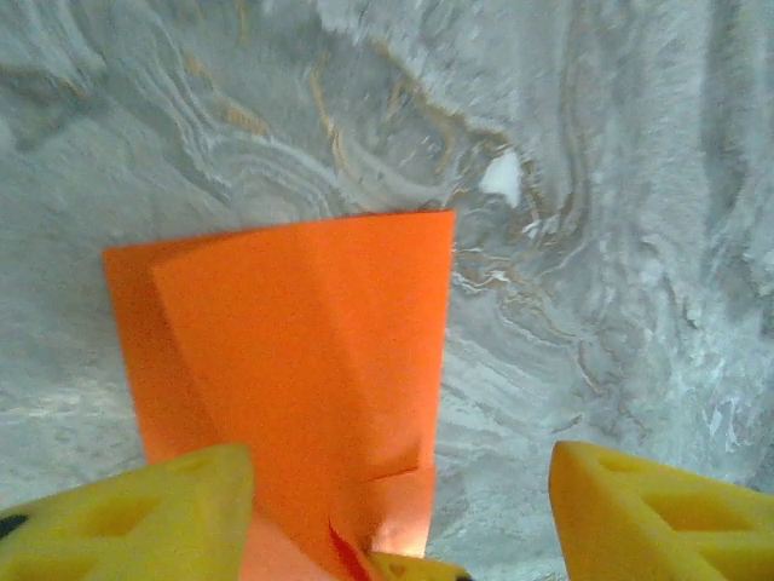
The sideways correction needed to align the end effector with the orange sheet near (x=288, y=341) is 3 centimetres to the left.
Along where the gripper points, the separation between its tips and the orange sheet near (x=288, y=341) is 5 centimetres.
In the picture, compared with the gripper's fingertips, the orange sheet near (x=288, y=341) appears higher.
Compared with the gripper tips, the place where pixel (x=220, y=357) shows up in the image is higher.
